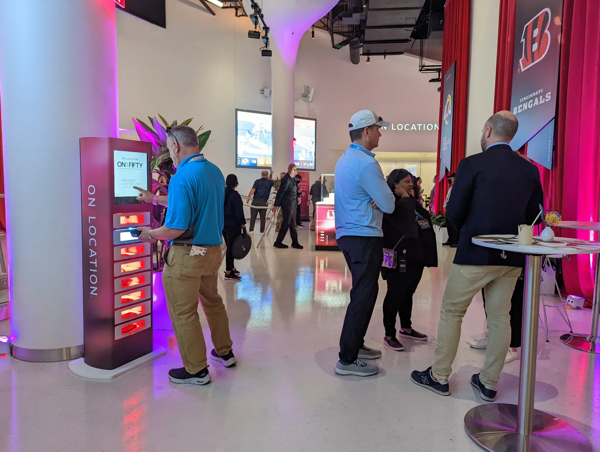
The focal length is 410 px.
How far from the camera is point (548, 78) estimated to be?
4680 millimetres

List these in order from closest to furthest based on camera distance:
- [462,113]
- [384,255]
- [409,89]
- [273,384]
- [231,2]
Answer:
[273,384] < [384,255] < [462,113] < [231,2] < [409,89]

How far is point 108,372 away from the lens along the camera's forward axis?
255cm

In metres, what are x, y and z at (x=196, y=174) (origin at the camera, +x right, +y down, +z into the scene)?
(-0.58, -0.29, 2.30)

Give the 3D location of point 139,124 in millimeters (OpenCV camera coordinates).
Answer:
(-1367, -865, 3512)

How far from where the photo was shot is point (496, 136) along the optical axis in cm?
222

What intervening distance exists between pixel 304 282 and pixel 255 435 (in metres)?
3.21

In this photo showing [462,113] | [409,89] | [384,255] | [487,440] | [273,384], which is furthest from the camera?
[409,89]

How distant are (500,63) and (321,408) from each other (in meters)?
5.88

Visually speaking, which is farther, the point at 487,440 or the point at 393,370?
the point at 393,370

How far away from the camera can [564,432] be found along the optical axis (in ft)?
6.57

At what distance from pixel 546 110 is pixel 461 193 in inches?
134

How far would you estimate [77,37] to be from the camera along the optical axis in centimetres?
267

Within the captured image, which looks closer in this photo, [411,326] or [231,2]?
[411,326]

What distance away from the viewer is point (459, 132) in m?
8.20

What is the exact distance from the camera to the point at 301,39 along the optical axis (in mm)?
14477

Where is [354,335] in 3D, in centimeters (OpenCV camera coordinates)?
(33, 68, 255)

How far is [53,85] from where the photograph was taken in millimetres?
2615

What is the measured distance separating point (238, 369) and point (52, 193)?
1.65m

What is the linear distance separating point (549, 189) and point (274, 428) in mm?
4237

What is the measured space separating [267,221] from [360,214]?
7.45 metres

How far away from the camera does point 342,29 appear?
558 inches
